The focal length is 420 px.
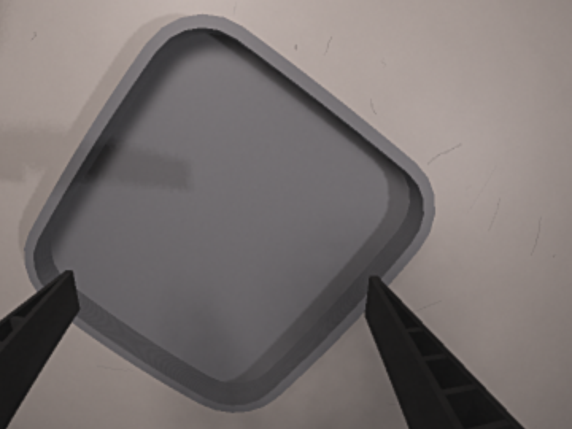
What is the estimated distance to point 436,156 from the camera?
21.6 cm

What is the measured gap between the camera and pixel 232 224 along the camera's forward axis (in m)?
0.217

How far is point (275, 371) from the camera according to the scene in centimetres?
24.0

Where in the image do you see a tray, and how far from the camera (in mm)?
(226, 216), 215 mm

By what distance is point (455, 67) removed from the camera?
20.2 centimetres

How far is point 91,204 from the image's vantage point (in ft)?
0.687

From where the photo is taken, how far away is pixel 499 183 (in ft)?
0.733

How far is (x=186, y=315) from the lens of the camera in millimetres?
233
